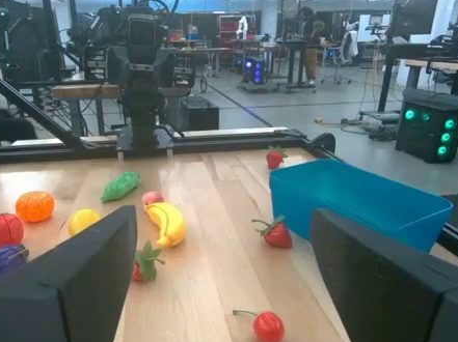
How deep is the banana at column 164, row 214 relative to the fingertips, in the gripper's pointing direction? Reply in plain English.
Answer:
Along the tool axis, the banana at column 164, row 214 sits beyond the tool tip by 0.310 meters.
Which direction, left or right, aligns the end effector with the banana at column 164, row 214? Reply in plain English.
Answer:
The banana at column 164, row 214 lies to the gripper's left.
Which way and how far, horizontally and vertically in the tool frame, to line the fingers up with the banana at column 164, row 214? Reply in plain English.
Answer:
The in-plane displacement from the gripper axis to the banana at column 164, row 214 amounts to 0.045 meters left and 0.153 meters down.
